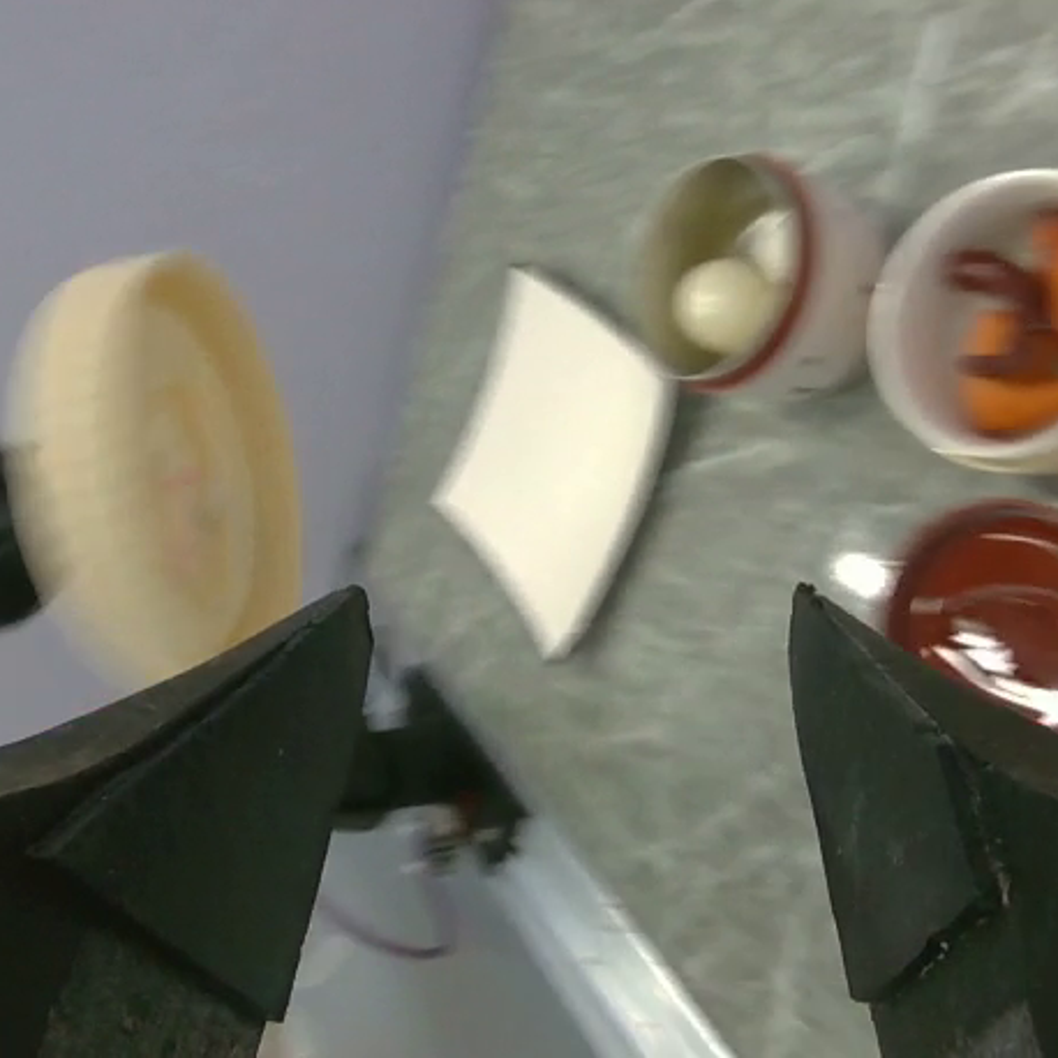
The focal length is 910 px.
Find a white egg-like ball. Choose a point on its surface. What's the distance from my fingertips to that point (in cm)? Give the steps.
Where the fingertips would meet: pixel (573, 611), depth ~ 14.9 cm
White egg-like ball: pixel (724, 301), depth ~ 46.0 cm
Ahead = object depth - fingertip depth = 46.0 - 14.9 = 31.1 cm
Right of the fingertips ~ 6.5 cm
Down from the fingertips ~ -11.8 cm
Distance = sqrt(ahead**2 + right**2 + down**2) = sqrt(31.1**2 + 6.5**2 + (-11.8)**2) = 33.9 cm
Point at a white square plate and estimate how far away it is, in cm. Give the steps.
Pixel: (550, 474)
Edge pixels: (508, 595), (601, 319)
Size in the image = sqrt((601 - 508)**2 + (595 - 319)**2) = 291 px
Actual size ~ 21.3 cm
Distance from the camera = focal length * actual size / size in the image = 910 * 21.3 / 291 = 66.6 cm
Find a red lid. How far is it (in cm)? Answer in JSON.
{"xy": [1017, 601], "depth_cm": 37.7}
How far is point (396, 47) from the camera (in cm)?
75.8
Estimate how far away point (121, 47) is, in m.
0.663
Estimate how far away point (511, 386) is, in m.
0.685
